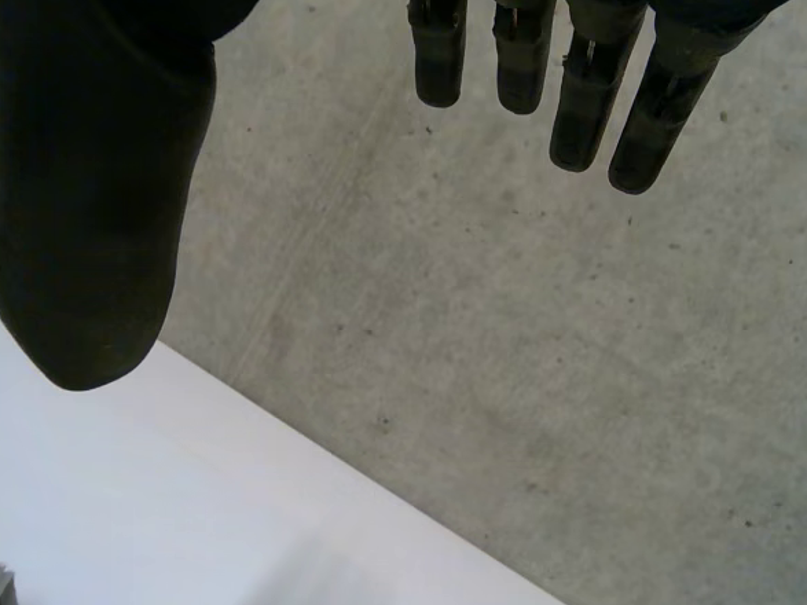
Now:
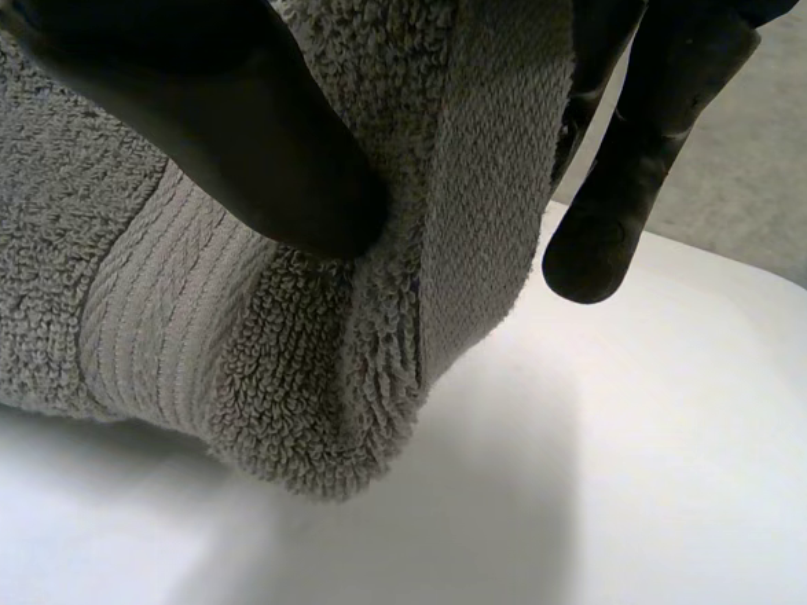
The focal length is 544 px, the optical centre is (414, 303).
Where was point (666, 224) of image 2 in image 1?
[547, 579]
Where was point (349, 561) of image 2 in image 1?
out of view
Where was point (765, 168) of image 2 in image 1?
[634, 554]
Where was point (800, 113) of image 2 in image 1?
[665, 517]
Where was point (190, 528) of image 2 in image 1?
out of view
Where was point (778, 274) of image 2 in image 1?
out of view
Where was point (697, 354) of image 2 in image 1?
out of view
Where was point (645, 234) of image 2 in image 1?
[527, 588]
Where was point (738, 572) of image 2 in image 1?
out of view
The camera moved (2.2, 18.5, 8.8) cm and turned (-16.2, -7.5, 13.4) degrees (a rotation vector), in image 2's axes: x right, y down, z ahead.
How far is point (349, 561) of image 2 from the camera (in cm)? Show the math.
In image 1: out of view, so can't triangulate
Estimated depth ≈ 16.2 cm
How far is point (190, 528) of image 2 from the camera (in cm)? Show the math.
In image 1: out of view, so can't triangulate
Estimated depth ≈ 15.7 cm
